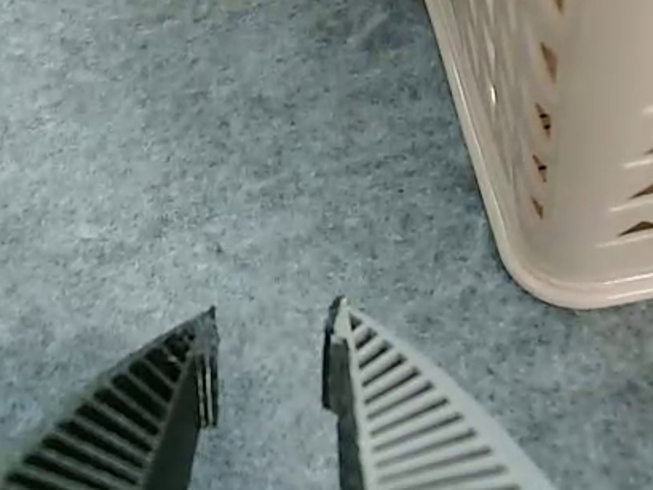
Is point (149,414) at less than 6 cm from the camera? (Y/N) N.
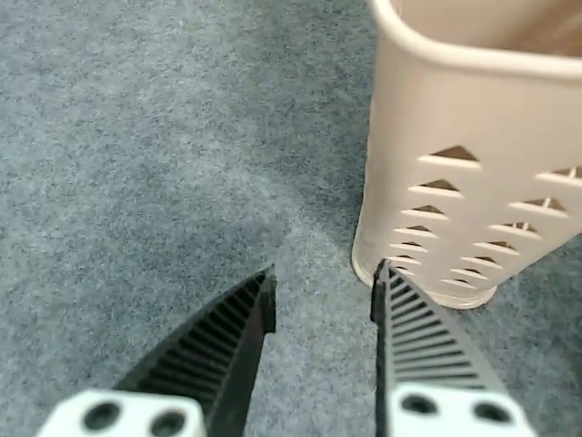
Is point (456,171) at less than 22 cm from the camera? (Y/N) Y.
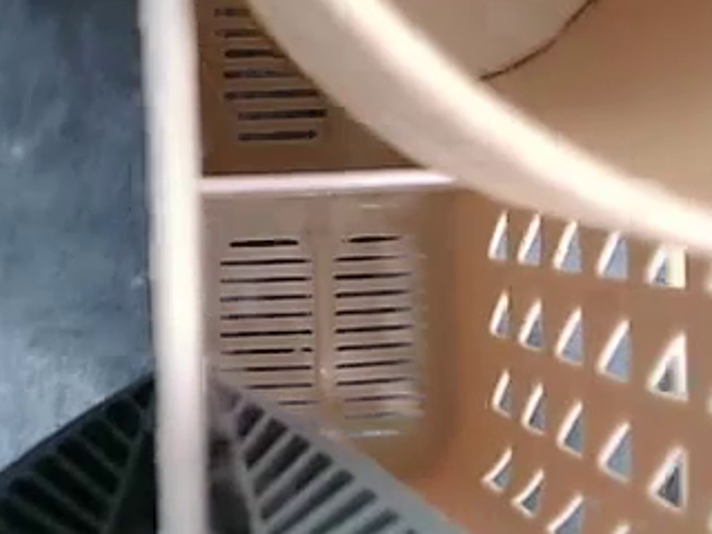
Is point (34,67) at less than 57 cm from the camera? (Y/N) Y.
